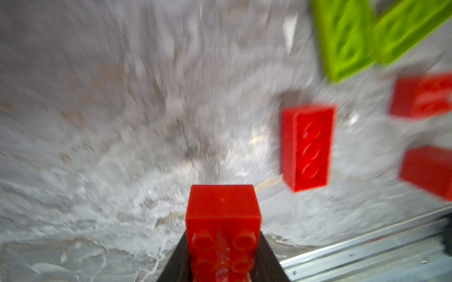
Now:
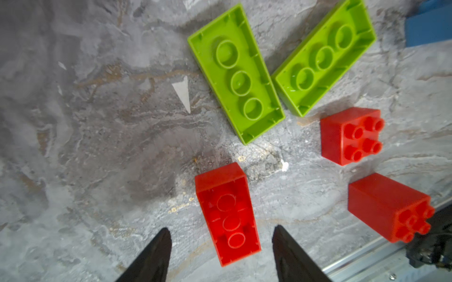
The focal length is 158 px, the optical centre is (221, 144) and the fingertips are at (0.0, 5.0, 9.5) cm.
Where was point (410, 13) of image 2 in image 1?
out of view
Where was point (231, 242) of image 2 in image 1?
[306, 171]
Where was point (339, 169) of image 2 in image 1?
[400, 133]
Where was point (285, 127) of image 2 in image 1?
[363, 81]
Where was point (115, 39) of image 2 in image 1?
out of view
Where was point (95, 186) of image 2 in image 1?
[202, 104]
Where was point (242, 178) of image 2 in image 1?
[332, 109]
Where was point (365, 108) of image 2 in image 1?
[441, 72]
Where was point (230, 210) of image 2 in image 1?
[313, 139]
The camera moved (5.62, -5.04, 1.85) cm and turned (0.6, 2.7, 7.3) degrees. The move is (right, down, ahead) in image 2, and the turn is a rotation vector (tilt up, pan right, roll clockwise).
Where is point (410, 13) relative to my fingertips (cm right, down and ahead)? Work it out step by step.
Same point in image 1: out of view, so can't triangulate
Estimated depth ≈ 11.1 cm
Right of the camera ≈ 13.2 cm
Down from the camera ≈ -8.6 cm
From the fingertips = (right, down, depth) − fingertips = (13.2, -8.6, 11.1) − (0.0, 5.0, 9.5) = (13.2, -13.6, 1.6) cm
Between the fingers? no
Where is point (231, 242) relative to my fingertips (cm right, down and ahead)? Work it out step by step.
Same point in image 1: (306, 171)
Lens distortion: small
Without the rotation = (306, 171) rotated by (-0.6, -2.7, -7.3) degrees = (300, 162)
Parallax in y = 162 − 242 = -80 px
Pixels from centre = 162 − 144 = 18 px
Depth = (focal length × move down − pixels from centre × move ahead) / parallax = (158 × (-5.04) − 18 × 1.85) / (-80) = (-796.32 − 33.3) / (-80) = -829.62 / (-80) = 10.4 cm
Right of the camera ≈ 0.6 cm
Down from the camera ≈ 6.1 cm
From the fingertips = (right, down, depth) − fingertips = (0.6, 6.1, 10.4) − (0.0, 5.0, 9.5) = (0.6, 1.1, 0.9) cm
Between the fingers? maybe
